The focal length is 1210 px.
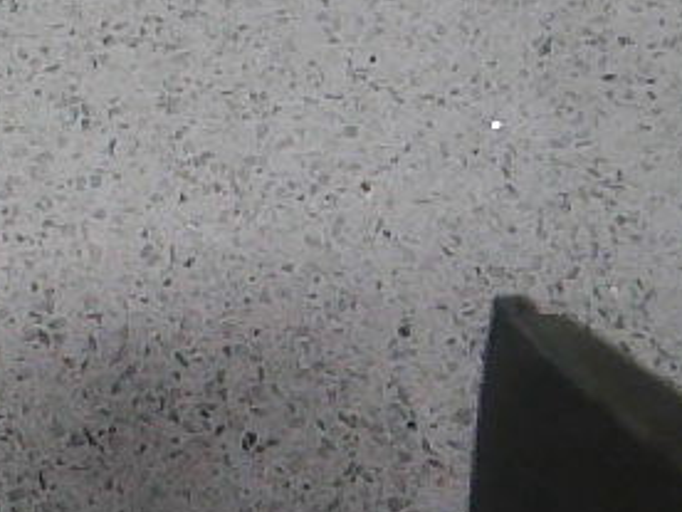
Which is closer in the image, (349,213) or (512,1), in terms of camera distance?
(349,213)

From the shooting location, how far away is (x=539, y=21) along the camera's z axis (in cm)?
29.0

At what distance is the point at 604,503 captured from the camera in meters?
0.10

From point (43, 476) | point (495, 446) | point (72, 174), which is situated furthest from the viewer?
point (72, 174)

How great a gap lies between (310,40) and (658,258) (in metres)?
0.09

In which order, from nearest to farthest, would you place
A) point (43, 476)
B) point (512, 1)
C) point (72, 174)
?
1. point (43, 476)
2. point (72, 174)
3. point (512, 1)

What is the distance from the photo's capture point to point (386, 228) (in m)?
0.27

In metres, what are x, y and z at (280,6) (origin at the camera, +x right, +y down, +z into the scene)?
(-0.014, -0.058, 0.280)

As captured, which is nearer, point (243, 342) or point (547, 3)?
point (243, 342)

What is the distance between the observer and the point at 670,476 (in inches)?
3.50

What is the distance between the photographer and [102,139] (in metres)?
0.26

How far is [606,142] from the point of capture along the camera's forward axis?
11.15 inches

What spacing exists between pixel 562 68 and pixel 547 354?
7.57 inches

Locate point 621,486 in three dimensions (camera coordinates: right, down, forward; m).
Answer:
(0.020, 0.016, 0.095)

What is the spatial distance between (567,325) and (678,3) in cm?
20.4

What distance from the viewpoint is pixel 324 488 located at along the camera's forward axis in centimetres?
24.8

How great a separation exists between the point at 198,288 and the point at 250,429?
0.03 m

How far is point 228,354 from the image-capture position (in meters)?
0.25

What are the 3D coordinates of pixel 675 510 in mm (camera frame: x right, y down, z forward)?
(22, 17, 88)

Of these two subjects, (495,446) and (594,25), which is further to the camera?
(594,25)

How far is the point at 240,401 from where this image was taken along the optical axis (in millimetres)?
250

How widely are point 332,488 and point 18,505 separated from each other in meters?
0.06
